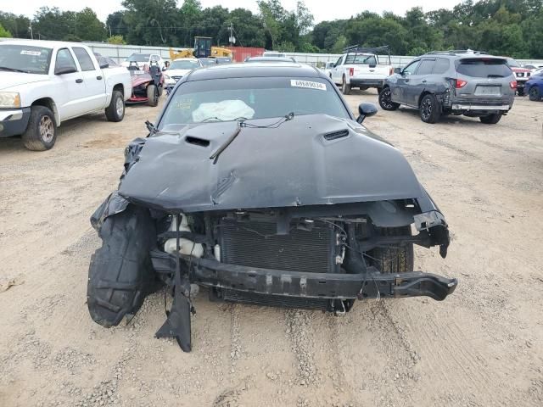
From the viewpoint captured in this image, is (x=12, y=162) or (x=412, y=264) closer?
(x=412, y=264)

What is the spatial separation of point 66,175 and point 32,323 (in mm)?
3947

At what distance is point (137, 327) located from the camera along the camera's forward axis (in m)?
2.99

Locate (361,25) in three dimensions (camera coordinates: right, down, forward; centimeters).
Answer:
(1228, -2416, 5875)

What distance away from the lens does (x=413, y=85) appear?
1223 cm

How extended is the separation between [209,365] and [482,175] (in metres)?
5.82

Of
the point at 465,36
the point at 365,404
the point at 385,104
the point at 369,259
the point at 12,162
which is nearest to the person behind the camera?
the point at 365,404

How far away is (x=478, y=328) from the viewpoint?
120 inches

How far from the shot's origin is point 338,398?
2.43m

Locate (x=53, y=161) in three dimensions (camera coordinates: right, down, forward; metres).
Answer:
(-3.68, -0.71, 7.28)

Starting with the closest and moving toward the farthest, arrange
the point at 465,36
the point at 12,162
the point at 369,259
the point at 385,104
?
1. the point at 369,259
2. the point at 12,162
3. the point at 385,104
4. the point at 465,36

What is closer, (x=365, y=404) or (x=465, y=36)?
(x=365, y=404)

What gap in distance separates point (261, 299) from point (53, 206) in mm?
3559

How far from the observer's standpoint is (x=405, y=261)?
9.93ft

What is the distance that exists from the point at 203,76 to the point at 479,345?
3.35 m

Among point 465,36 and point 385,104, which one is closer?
point 385,104

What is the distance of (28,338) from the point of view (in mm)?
2859

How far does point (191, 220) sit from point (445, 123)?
10582 millimetres

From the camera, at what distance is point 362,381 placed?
8.39 ft

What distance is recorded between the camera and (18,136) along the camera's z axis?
8750mm

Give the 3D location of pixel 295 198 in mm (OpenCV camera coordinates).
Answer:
(133, -26, 2379)

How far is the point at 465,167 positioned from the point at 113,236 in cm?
631

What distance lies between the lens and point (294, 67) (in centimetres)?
461
